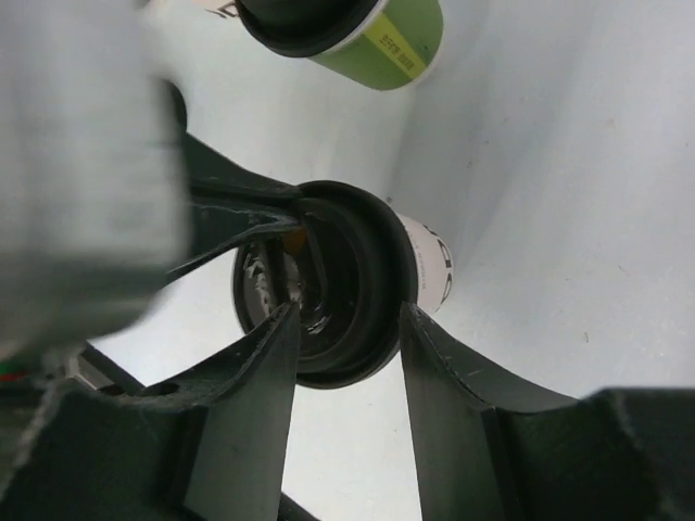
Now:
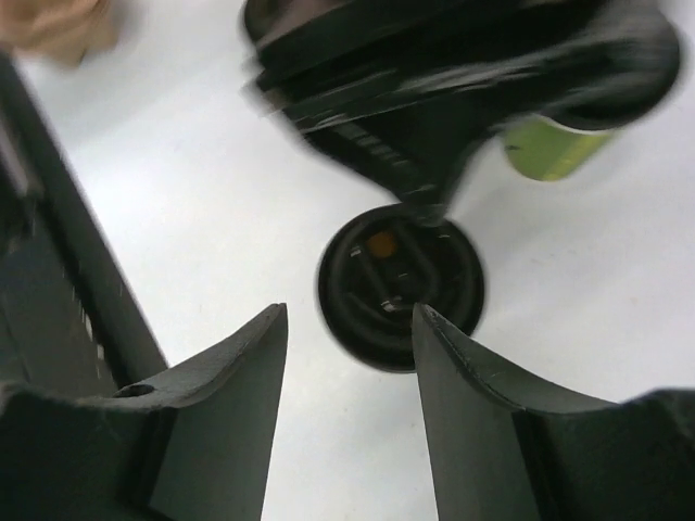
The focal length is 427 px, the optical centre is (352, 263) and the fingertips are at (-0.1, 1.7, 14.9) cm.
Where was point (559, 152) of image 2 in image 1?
[380, 56]
